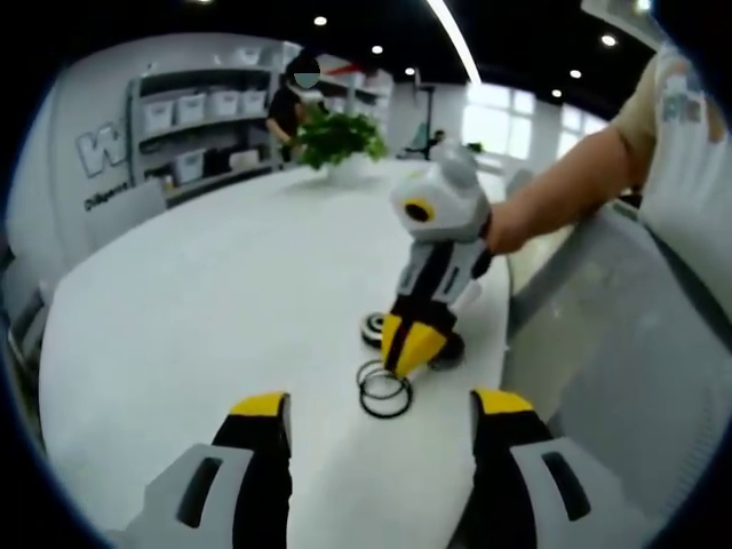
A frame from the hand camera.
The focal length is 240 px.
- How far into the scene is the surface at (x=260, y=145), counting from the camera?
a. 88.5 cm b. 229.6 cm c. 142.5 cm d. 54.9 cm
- b. 229.6 cm
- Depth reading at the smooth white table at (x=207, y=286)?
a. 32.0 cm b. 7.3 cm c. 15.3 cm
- a. 32.0 cm
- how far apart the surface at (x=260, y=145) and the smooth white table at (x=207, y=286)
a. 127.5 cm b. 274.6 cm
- b. 274.6 cm
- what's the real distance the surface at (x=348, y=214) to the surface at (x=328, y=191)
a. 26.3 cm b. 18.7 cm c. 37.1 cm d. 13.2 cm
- a. 26.3 cm
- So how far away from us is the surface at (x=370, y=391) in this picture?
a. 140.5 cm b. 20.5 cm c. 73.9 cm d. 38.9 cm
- b. 20.5 cm
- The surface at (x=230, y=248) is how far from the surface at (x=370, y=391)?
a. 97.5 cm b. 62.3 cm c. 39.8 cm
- c. 39.8 cm
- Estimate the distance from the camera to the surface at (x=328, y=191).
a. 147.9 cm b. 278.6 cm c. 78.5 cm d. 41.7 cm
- c. 78.5 cm
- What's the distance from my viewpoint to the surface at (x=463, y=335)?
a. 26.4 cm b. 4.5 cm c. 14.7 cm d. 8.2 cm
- a. 26.4 cm
